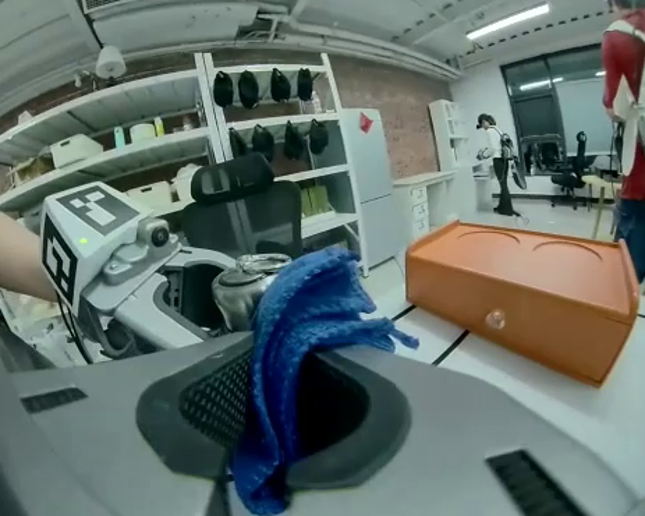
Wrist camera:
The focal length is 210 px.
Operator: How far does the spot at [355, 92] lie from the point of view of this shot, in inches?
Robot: around 92.0 inches
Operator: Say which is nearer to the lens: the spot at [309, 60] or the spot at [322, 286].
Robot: the spot at [322, 286]
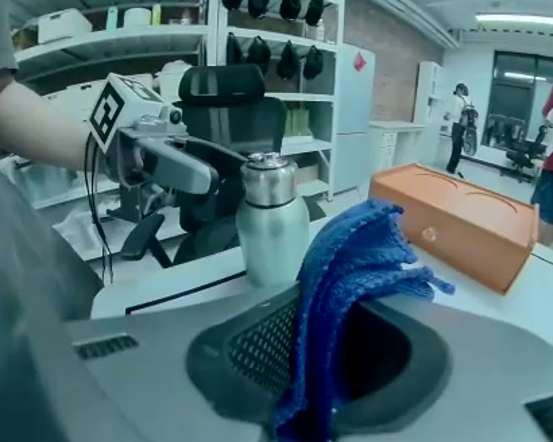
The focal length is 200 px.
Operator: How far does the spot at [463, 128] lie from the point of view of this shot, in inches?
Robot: around 82.3 inches
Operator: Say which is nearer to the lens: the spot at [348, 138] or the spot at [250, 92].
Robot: the spot at [250, 92]
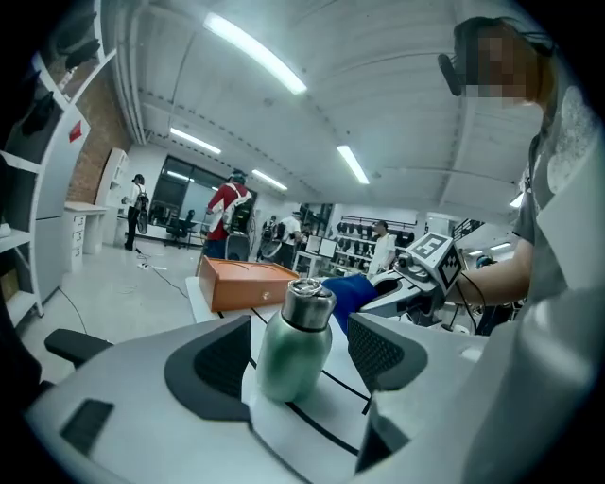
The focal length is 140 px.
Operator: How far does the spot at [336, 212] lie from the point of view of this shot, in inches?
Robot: around 203.6 inches
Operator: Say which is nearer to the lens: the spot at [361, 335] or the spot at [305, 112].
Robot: the spot at [361, 335]
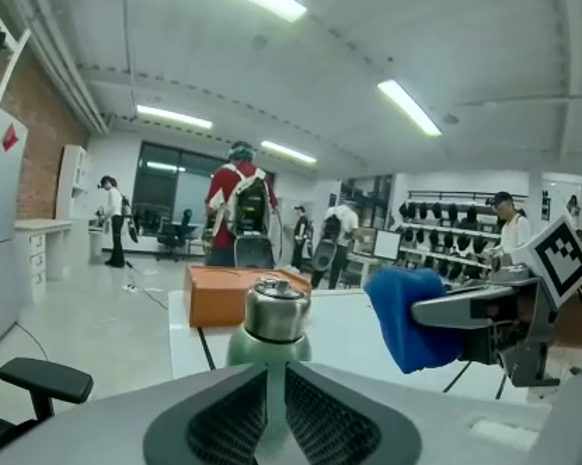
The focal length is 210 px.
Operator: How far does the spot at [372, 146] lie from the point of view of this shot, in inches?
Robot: around 159.9 inches
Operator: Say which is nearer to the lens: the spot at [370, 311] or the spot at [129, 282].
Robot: the spot at [370, 311]
